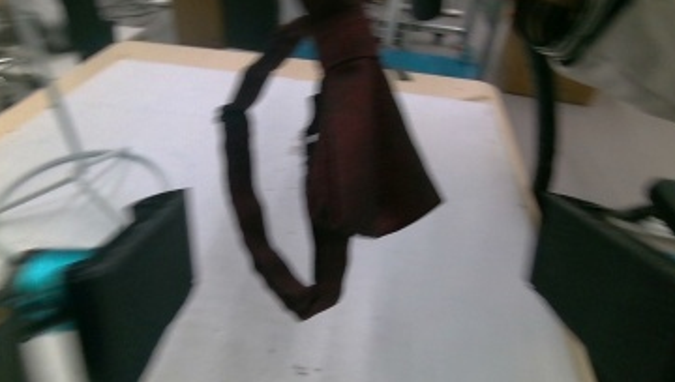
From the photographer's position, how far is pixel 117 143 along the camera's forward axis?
39.6 cm

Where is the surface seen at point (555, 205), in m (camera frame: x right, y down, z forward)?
(0.045, 0.003, 0.086)

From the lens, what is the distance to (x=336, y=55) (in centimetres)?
12.1

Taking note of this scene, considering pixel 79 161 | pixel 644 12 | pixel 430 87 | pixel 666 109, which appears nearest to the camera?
pixel 644 12

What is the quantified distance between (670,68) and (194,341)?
33.6 centimetres

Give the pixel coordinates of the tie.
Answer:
[364,154]

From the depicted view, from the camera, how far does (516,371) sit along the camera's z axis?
0.814 feet

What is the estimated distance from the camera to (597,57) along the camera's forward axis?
0.882 ft

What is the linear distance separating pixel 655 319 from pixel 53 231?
0.359 m

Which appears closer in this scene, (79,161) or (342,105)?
(342,105)

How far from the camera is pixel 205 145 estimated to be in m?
0.404

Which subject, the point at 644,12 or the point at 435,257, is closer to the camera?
the point at 644,12

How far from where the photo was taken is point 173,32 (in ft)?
7.299

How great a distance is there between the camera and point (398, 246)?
31.9 cm

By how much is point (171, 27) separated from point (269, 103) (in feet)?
7.226

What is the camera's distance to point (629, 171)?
4.750 ft

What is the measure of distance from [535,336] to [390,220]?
0.198m

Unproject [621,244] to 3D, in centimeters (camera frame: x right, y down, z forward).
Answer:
(4.8, 0.9, 7.0)
